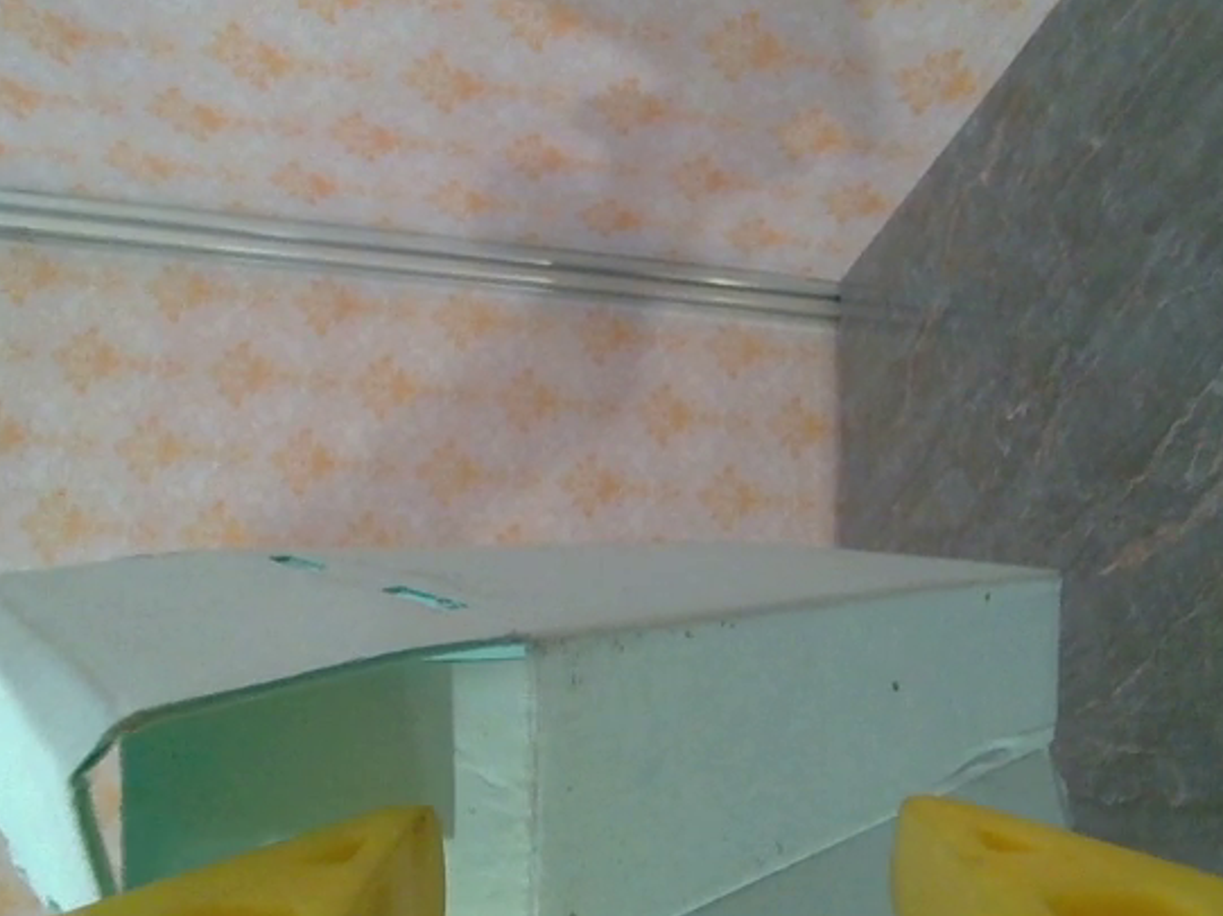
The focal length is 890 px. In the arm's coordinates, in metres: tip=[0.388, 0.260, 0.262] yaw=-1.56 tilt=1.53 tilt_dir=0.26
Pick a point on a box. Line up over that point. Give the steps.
Box: at (765, 745)
Where the gripper would land: right of the image
Gap right in the image: about -0.020 m
Gap up in the image: about 0.027 m
Image right, in the arm's axes = (cos(yaw), sin(yaw)) = (cos(-1.56), sin(-1.56)) = (0.011, -1.000)
Image up, in the arm's axes = (-sin(yaw), cos(yaw)) = (1.000, 0.011)
Move = gap right * image right + gap up * image up = -0.020 * (0.011, -1.000) + 0.027 * (1.000, 0.011) = (0.027, 0.020) m
Goal = tip + move = (0.388, 0.260) + (0.027, 0.020) = (0.415, 0.280) m
Distance to move = sqrt(0.027^2 + 0.020^2) = 0.034 m
Lined up before moving (within 0.02 m)? 0.034 >= 0.02, so no
